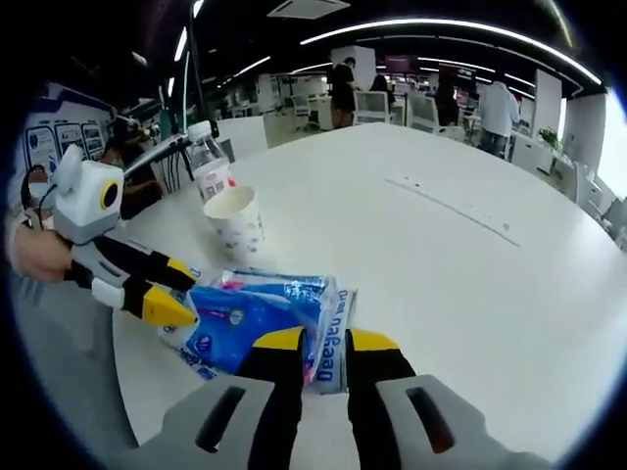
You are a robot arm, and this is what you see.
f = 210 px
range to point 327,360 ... 13.7 centimeters
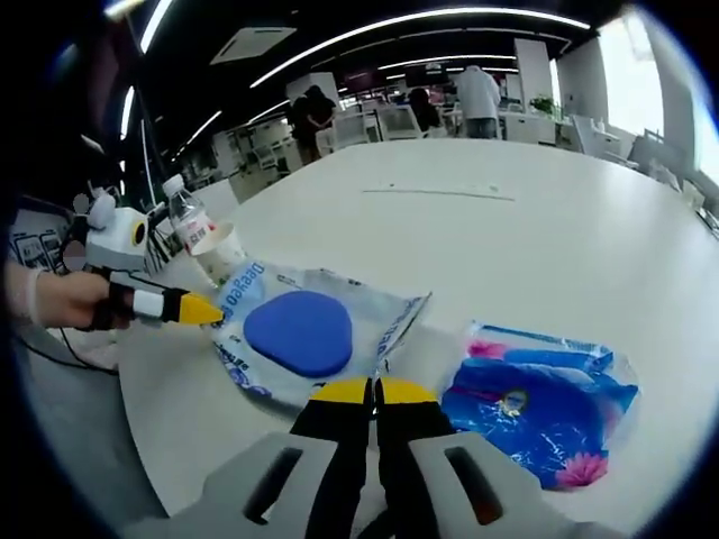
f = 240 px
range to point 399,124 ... 219.8 centimeters
